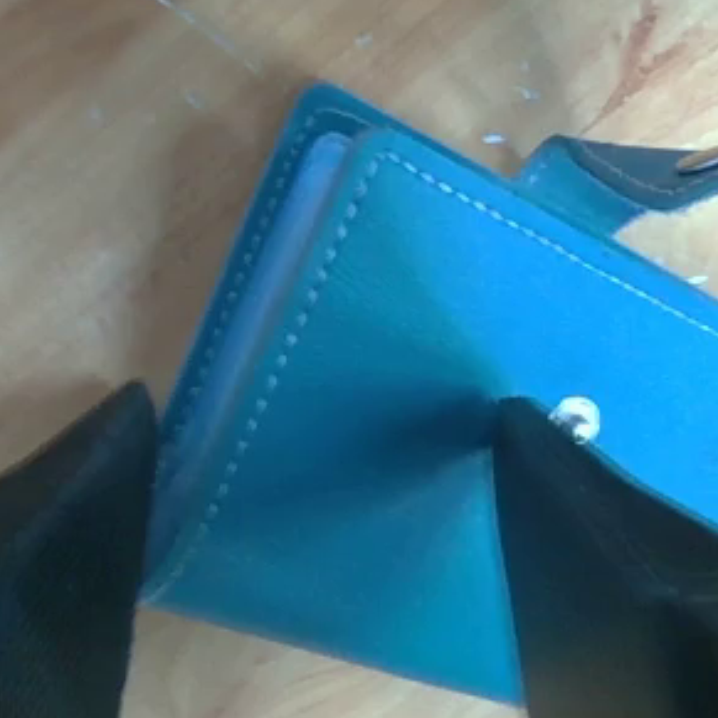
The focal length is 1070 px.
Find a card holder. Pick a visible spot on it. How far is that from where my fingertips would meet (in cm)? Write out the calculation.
Where the fingertips would meet: at (327, 410), depth ~ 14.9 cm
Card holder: at (418, 302), depth ~ 14.2 cm
Ahead = object depth - fingertip depth = 14.2 - 14.9 = -0.7 cm
Right of the fingertips ~ 1.2 cm
Down from the fingertips ~ -1.5 cm
Straight-line distance = sqrt(ahead**2 + right**2 + down**2) = sqrt((-0.7)**2 + 1.2**2 + (-1.5)**2) = 2.0 cm
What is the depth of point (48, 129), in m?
0.15
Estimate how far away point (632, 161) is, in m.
0.16
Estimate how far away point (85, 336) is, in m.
0.15
